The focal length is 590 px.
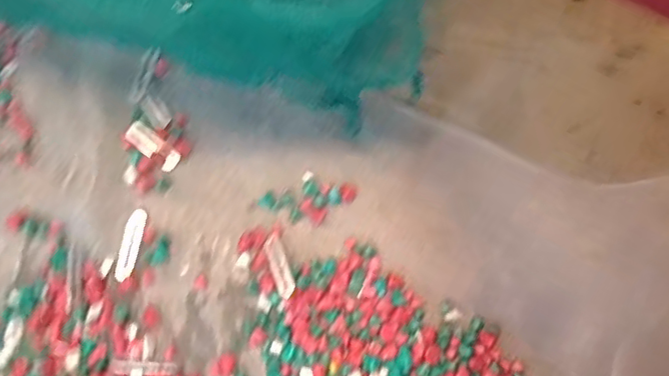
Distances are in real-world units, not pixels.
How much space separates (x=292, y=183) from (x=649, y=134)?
14.01 inches

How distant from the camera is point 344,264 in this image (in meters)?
0.522

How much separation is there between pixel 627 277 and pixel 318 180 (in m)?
0.288

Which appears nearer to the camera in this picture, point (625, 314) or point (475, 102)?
point (625, 314)

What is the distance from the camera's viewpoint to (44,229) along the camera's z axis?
1.767 ft

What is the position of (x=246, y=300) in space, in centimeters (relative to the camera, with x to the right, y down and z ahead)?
(-7.8, 10.0, 52.2)

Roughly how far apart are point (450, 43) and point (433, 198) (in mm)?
165

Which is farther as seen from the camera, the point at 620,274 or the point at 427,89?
the point at 427,89

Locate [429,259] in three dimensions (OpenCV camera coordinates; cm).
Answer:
(8.7, 6.5, 53.6)

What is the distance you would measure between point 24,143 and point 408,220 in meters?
0.368

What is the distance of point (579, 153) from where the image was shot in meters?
0.589

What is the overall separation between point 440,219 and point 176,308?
25.2 cm

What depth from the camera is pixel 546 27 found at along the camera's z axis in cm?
58.8

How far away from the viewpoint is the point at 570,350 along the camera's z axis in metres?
0.504

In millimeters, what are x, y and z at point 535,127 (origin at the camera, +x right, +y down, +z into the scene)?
(202, -61, 591)

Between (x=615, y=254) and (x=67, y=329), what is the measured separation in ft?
1.575

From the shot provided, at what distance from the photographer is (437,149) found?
0.555m

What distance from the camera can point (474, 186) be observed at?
0.546 meters

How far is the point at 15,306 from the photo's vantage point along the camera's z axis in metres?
0.507

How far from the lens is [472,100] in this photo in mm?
592

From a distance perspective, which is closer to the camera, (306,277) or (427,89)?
(306,277)
